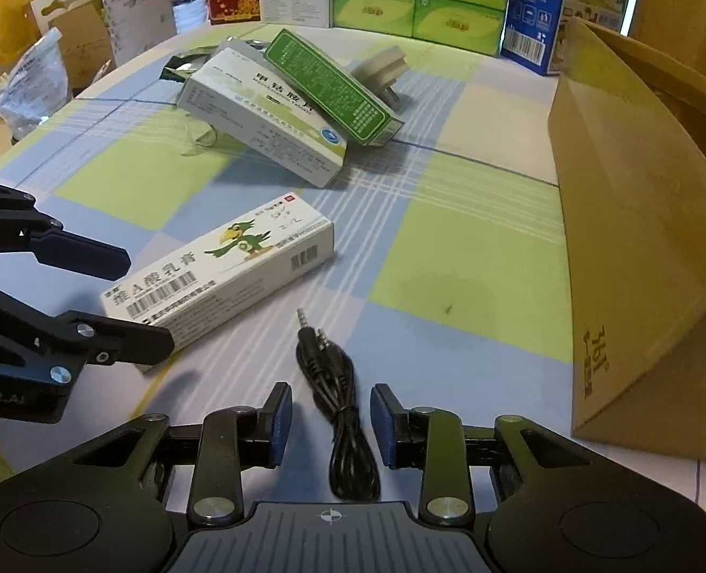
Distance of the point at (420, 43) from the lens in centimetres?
around 51.5cm
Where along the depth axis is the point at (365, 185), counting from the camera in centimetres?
around 28.2cm
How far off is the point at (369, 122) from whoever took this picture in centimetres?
around 26.8cm
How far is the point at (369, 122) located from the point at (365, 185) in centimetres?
around 4.6cm
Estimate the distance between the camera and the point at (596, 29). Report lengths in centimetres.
around 26.4cm
